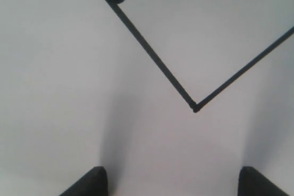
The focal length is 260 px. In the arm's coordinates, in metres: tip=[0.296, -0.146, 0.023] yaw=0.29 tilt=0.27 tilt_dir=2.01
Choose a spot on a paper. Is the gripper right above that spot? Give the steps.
Paper: at (64, 80)
Where the gripper would land: (173, 177)
Error right in the image ≈ -0.053 m
Error up in the image ≈ 0.048 m
Image right, in the arm's axes = (cos(yaw), sin(yaw)) = (cos(0.29), sin(0.29)) = (0.958, 0.286)
Image up, in the arm's axes = (-sin(yaw), cos(yaw)) = (-0.286, 0.958)
Move = error right * image right + error up * image up = -0.053 * (0.958, 0.286) + 0.048 * (-0.286, 0.958) = (-0.065, 0.031) m
Goal = tip + move = (0.296, -0.146) + (-0.065, 0.031) = (0.231, -0.115) m
Length of the move = sqrt((-0.065)^2 + 0.031^2) = 0.072 m
Lined up (within 0.02 m)? 0.072 >= 0.02, so no
